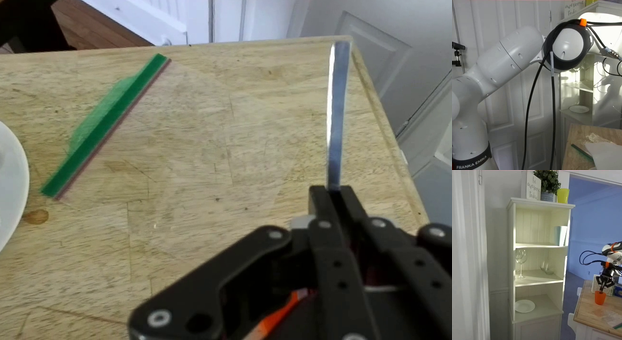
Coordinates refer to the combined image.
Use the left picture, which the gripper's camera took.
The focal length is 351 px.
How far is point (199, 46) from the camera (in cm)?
36.3
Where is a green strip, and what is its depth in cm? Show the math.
Location: (108, 129)
Opposite edges: (47, 195), (160, 54)
Apparent size = √((160 − 47)² + (195 − 54)²) = 181 px
Real size ≈ 16.6 cm
Depth = focal length × real size ÷ apparent size = 351 × 16.6 ÷ 181 = 32.2 cm
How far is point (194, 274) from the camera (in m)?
0.100
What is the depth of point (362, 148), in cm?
33.3
